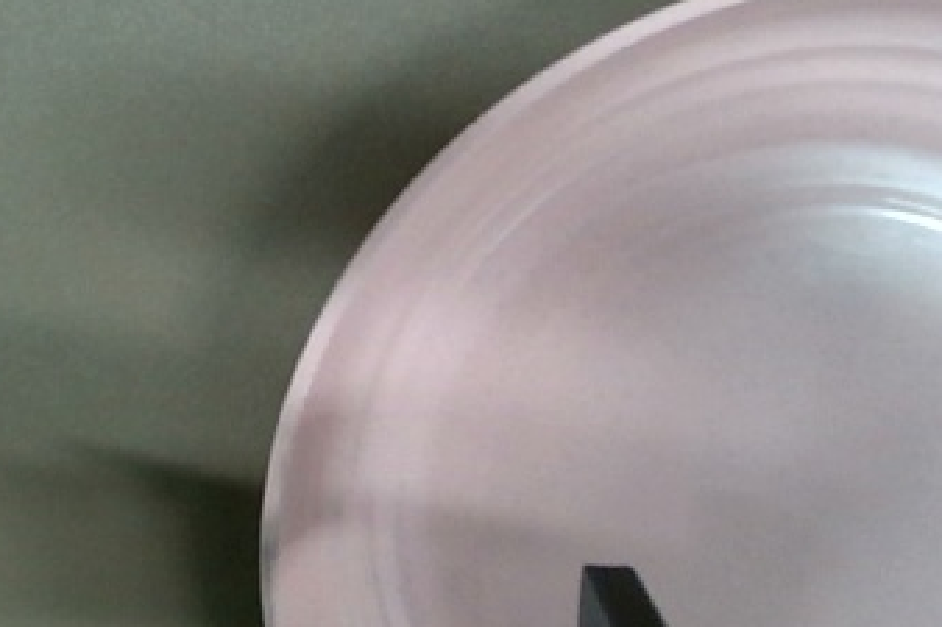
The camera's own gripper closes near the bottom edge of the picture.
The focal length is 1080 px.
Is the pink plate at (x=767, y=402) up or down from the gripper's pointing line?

Up

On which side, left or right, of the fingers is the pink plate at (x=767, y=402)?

Right

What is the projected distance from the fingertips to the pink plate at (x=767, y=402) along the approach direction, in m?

0.034m

